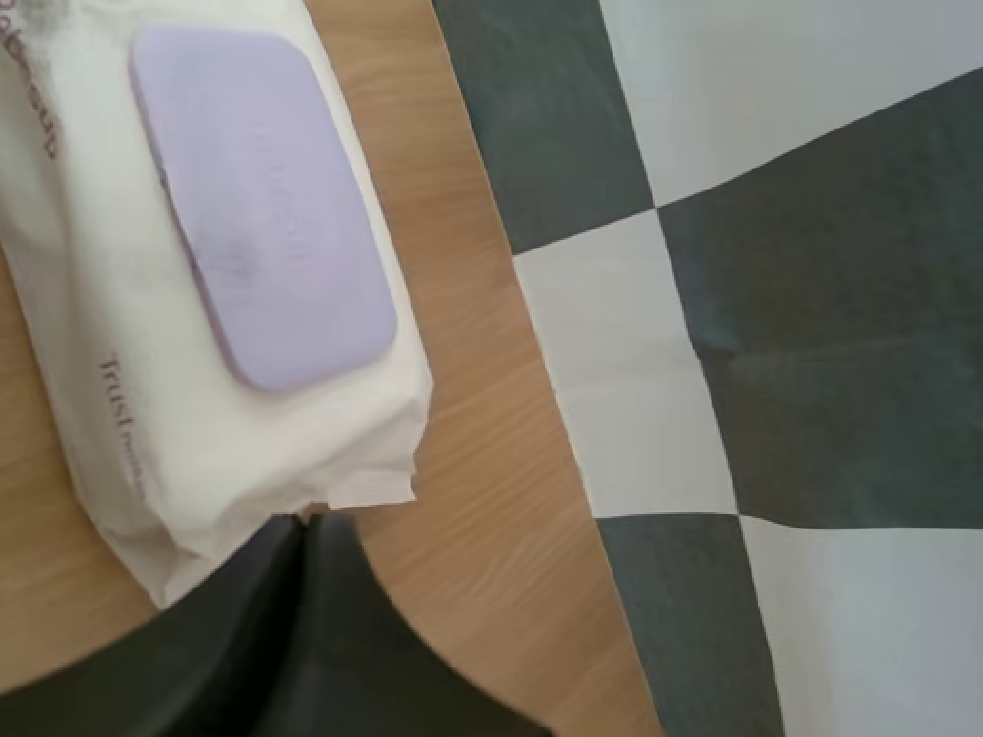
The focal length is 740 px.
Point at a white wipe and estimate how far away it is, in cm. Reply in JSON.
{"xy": [25, 16], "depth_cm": 19.2}
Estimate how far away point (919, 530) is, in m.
0.284
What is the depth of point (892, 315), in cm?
27.6
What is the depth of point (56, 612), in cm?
23.0
